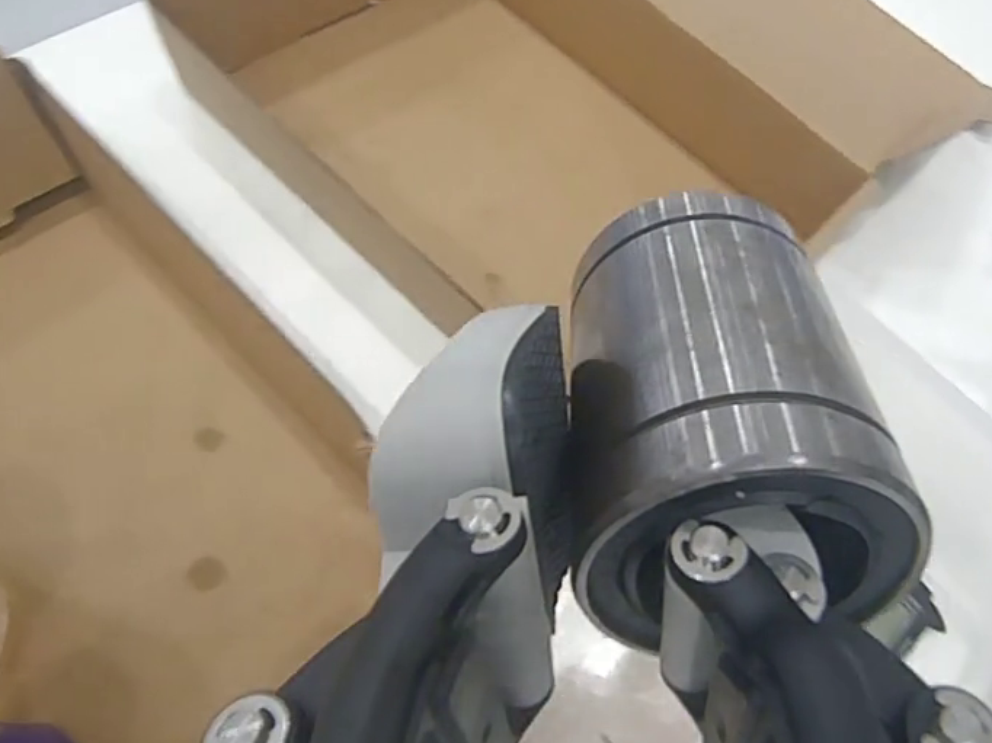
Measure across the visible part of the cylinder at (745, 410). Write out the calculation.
Actual size: about 5.0 cm
Edge pixels: (573, 434), (870, 394)
Size in the image = sqrt((870 - 573)^2 + (434 - 394)^2) = 300 px
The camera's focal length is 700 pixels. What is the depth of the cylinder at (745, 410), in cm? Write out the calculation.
Distance from the camera = focal length * actual size / size in the image = 700 * 5.0 / 300 = 11.7 cm
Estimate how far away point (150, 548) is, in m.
0.27
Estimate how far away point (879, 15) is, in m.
0.56
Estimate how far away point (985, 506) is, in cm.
30.5
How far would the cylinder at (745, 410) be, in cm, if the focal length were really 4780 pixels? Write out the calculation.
Distance from the camera = focal length * actual size / size in the image = 4780 * 5.0 / 300 = 79.7 cm
